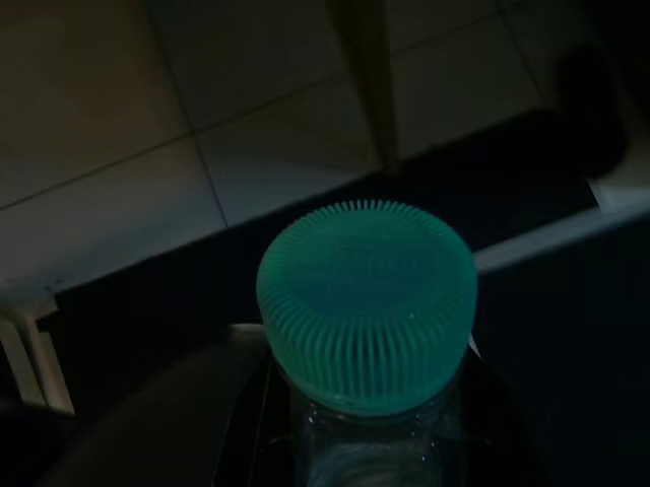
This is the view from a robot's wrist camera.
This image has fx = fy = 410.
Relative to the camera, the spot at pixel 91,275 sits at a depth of 64.7 cm.
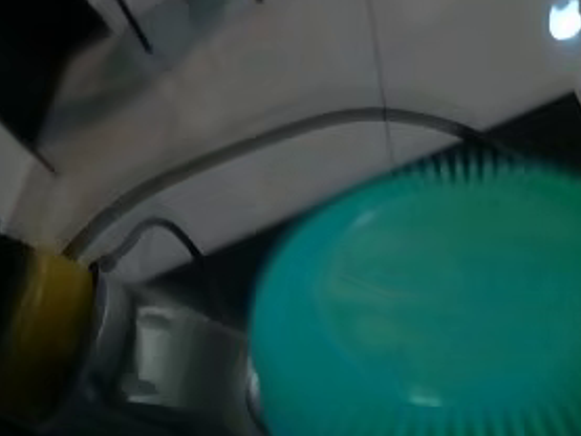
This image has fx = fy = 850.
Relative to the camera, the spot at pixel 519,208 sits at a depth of 6.6 cm.
